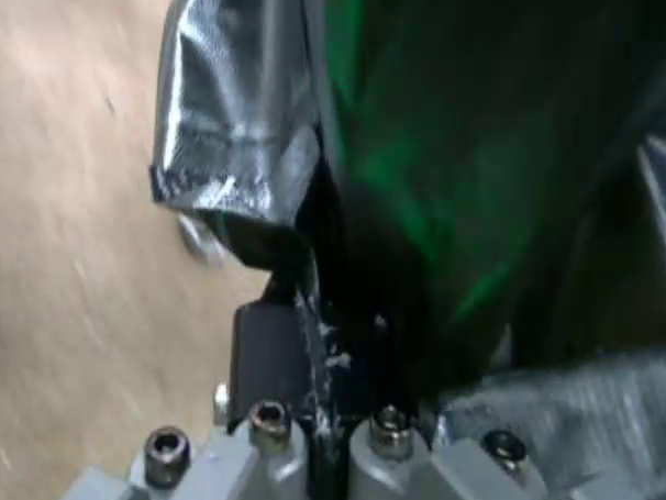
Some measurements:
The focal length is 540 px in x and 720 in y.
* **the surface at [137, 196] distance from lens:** 0.56 metres
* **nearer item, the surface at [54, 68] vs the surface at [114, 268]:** The surface at [114, 268]
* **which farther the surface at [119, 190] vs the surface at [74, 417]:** The surface at [119, 190]
